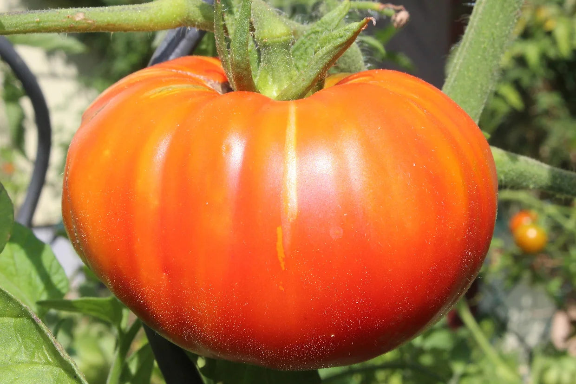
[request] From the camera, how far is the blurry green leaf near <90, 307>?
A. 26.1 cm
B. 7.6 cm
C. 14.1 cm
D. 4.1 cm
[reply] A
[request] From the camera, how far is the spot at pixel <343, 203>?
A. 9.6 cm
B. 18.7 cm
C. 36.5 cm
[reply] B
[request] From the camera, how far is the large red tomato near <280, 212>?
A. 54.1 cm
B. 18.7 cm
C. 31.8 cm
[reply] B
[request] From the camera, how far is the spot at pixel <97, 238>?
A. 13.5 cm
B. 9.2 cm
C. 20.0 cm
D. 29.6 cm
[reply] C
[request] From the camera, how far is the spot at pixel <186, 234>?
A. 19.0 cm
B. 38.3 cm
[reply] A
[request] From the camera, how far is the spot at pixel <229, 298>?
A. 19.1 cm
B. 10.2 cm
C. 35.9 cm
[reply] A
